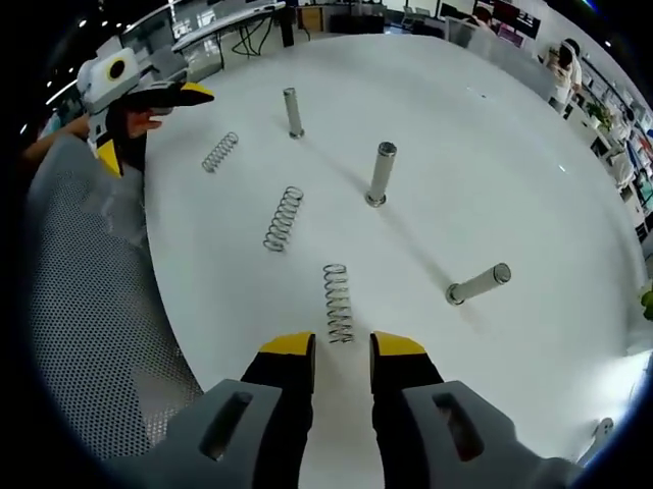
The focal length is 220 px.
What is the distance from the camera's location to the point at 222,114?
0.817 ft

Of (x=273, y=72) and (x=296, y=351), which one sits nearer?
(x=296, y=351)

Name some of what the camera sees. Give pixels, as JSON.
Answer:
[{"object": "mesh chair", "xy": [93, 307]}]

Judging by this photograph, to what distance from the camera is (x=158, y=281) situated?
14.7cm

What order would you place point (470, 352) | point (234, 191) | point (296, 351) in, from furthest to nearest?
point (234, 191)
point (470, 352)
point (296, 351)

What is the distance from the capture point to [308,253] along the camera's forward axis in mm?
155

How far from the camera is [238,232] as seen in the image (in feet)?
0.538

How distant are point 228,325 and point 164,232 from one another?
12.1cm

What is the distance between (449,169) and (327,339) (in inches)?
7.56

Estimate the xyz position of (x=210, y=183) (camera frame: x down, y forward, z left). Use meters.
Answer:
(-0.060, 0.189, 0.126)

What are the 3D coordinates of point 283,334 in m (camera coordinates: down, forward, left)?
(0.061, 0.131, 0.034)

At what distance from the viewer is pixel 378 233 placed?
0.526 ft

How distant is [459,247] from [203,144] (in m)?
0.306

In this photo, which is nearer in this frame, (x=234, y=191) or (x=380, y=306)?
(x=380, y=306)

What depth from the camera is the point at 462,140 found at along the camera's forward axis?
0.213m

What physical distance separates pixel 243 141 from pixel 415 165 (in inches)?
7.48

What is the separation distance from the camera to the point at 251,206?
0.174 meters

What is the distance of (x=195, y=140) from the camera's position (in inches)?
8.92
